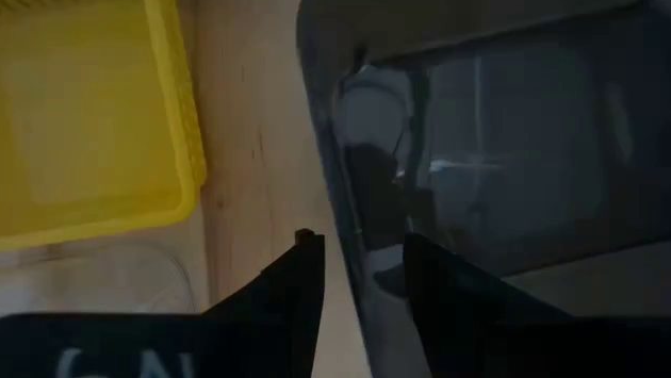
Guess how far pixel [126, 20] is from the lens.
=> Around 16.2 centimetres
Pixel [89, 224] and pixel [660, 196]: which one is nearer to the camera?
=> Pixel [89, 224]
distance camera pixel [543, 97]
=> Around 16.9 centimetres
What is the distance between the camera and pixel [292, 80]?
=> Around 16.6 centimetres
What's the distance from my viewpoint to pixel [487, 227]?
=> Around 17.2 centimetres
